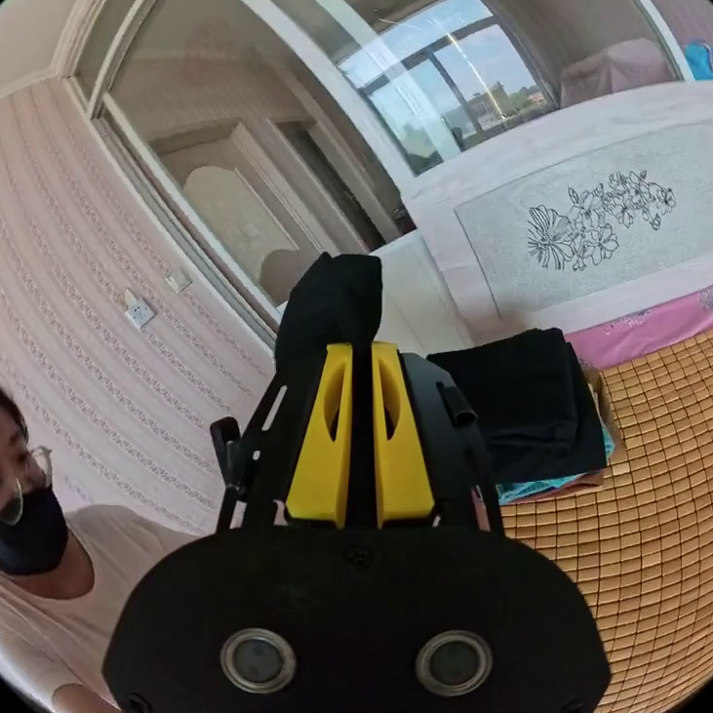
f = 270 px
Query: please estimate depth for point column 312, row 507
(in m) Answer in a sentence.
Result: From the viewpoint of this photo, point column 312, row 507 is 0.061m away.
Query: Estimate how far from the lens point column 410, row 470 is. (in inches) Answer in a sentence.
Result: The camera sees point column 410, row 470 at a depth of 2.7in.
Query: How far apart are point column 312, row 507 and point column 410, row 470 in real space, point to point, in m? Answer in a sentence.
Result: Point column 312, row 507 and point column 410, row 470 are 0.027m apart.
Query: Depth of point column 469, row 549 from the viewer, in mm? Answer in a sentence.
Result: Along the camera's viewing axis, point column 469, row 549 is 46mm out.
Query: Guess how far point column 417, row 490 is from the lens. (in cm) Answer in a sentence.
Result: The estimated depth of point column 417, row 490 from the camera is 6.4cm.
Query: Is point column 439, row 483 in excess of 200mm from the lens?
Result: nope
